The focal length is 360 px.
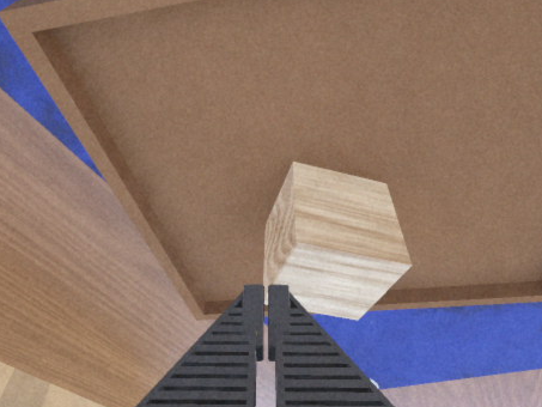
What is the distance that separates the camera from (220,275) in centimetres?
23.3

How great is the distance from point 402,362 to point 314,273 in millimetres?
238

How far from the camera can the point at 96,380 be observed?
389 millimetres

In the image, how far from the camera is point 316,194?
15.1 centimetres

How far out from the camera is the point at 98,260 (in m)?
0.23

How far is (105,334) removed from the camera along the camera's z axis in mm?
308

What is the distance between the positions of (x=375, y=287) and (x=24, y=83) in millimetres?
164

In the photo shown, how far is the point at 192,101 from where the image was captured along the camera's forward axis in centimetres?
14.1

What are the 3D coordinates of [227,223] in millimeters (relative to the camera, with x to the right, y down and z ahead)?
(-23, 10, 195)

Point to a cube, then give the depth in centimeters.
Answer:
(333,242), 13.6 centimeters

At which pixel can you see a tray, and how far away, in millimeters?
[373,90], 136 millimeters

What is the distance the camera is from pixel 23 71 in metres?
0.14

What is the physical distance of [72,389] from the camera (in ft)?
1.36

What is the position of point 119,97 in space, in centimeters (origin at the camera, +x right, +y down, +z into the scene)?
(-6.1, -4.2, 14.0)
